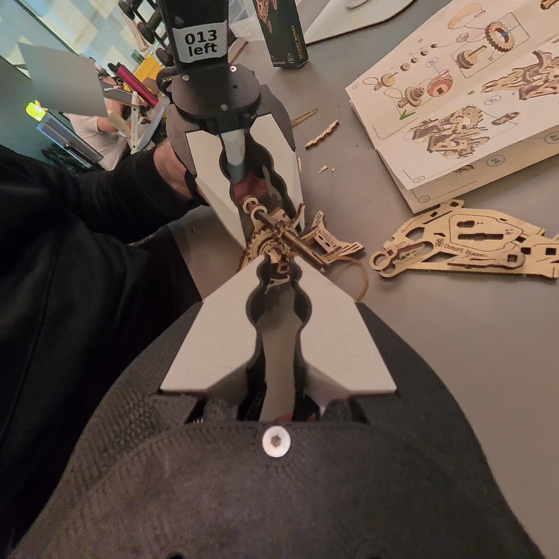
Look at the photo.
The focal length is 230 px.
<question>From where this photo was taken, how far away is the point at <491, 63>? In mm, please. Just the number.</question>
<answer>166</answer>
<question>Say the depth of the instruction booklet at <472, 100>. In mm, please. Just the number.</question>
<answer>159</answer>
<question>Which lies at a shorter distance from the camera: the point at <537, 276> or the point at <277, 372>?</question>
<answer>point at <537, 276></answer>
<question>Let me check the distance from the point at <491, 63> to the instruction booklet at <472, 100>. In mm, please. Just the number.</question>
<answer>37</answer>
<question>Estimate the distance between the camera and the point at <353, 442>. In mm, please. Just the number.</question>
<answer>49</answer>
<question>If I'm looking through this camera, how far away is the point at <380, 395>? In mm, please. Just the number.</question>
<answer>63</answer>
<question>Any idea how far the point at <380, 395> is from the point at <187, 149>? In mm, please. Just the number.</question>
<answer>200</answer>
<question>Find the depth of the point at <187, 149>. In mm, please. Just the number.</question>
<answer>180</answer>
